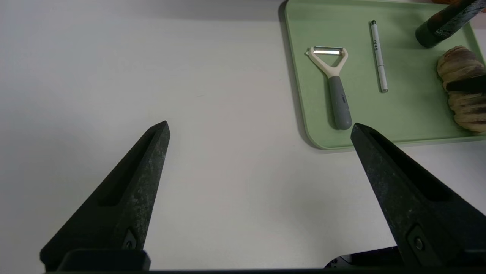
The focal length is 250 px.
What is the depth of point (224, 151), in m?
0.333
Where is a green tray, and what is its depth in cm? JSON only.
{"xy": [407, 112], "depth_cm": 40.2}
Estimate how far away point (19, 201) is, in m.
0.275
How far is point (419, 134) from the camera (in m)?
0.395
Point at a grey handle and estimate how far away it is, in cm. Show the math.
Position in the image: (343, 120)
Endpoints: (332, 76), (345, 129)
Size in the image = √((345 - 332)² + (129 - 76)²) = 55 px
Actual size ≈ 8.5 cm
Distance from the camera = focal length · actual size / size in the image = 250 · 8.5 / 55 = 38.6 cm
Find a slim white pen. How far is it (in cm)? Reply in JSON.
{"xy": [380, 65], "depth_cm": 41.1}
